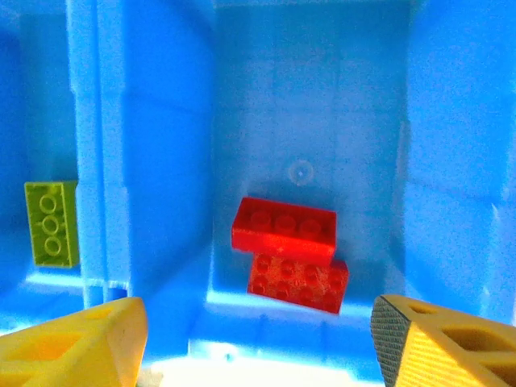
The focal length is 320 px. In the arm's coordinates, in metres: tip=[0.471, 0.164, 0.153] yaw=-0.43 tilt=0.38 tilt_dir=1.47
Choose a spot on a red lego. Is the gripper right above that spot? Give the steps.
Red lego: pixel (276, 229)
Going straight down, the gripper lands at: (280, 235)
Gap right in the picture ≈ -0.001 m
Gap up in the picture ≈ 0.003 m
Picture right, in the arm's axes = (cos(yaw), sin(yaw)) = (cos(-0.43), sin(-0.43)) = (0.909, -0.417)
Picture up, in the arm's axes = (-sin(yaw), cos(yaw)) = (0.417, 0.909)
Move = gap right * picture right + gap up * picture up = -0.001 * (0.909, -0.417) + 0.003 * (0.417, 0.909) = (0.000, 0.003) m
Target = tip + move = (0.471, 0.164) + (0.000, 0.003) = (0.471, 0.167) m
Length of the move = sqrt(0.000^2 + 0.003^2) = 0.003 m
Lined up (within 0.02 m)? 0.003 < 0.02, so yes
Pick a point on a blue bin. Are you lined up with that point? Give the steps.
Blue bin: pixel (366, 110)
Going straight down, the gripper lands at: (280, 235)
Gap right in the picture ≈ 0.056 m
Gap up in the picture ≈ 0.077 m
Picture right, in the arm's axes = (cos(yaw), sin(yaw)) = (cos(-0.43), sin(-0.43)) = (0.909, -0.417)
Picture up, in the arm's axes = (-sin(yaw), cos(yaw)) = (0.417, 0.909)
Move = gap right * picture right + gap up * picture up = 0.056 * (0.909, -0.417) + 0.077 * (0.417, 0.909) = (0.083, 0.047) m
Target = tip + move = (0.471, 0.164) + (0.083, 0.047) = (0.554, 0.211) m
Length of the move = sqrt(0.083^2 + 0.047^2) = 0.095 m
Lined up (within 0.02 m)? 0.095 >= 0.02, so no
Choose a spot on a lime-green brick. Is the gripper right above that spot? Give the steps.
Lime-green brick: pixel (51, 201)
Going straight down, the gripper lands at: (280, 235)
Gap right in the picture ≈ -0.169 m
Gap up in the picture ≈ 0.019 m
Picture right, in the arm's axes = (cos(yaw), sin(yaw)) = (cos(-0.43), sin(-0.43)) = (0.909, -0.417)
Picture up, in the arm's axes = (-sin(yaw), cos(yaw)) = (0.417, 0.909)
Move = gap right * picture right + gap up * picture up = -0.169 * (0.909, -0.417) + 0.019 * (0.417, 0.909) = (-0.146, 0.088) m
Target = tip + move = (0.471, 0.164) + (-0.146, 0.088) = (0.325, 0.252) m
Length of the move = sqrt((-0.146)^2 + 0.088^2) = 0.170 m
Lined up (within 0.02 m)? 0.170 >= 0.02, so no
